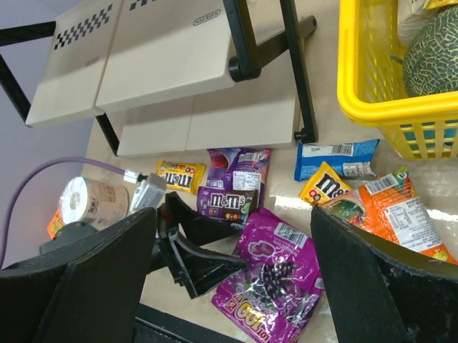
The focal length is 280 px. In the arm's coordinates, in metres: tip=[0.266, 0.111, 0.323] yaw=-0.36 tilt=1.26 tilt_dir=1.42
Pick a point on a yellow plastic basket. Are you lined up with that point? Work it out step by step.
Yellow plastic basket: pixel (372, 71)
Going straight down, the gripper lands at: (347, 245)
Gap right in the image: about 0.072 m
Gap up in the image: about 0.137 m
Image right, in the arm's axes = (cos(yaw), sin(yaw)) = (cos(-0.36), sin(-0.36)) = (0.936, -0.352)
Image up, in the arm's axes = (-sin(yaw), cos(yaw)) = (0.352, 0.936)
Move = gap right * image right + gap up * image up = 0.072 * (0.936, -0.352) + 0.137 * (0.352, 0.936) = (0.116, 0.103) m
New position = tip + move = (0.266, 0.111) + (0.116, 0.103) = (0.382, 0.214) m
Length of the move = sqrt(0.116^2 + 0.103^2) = 0.155 m
Lined up (within 0.02 m)? 0.155 >= 0.02, so no
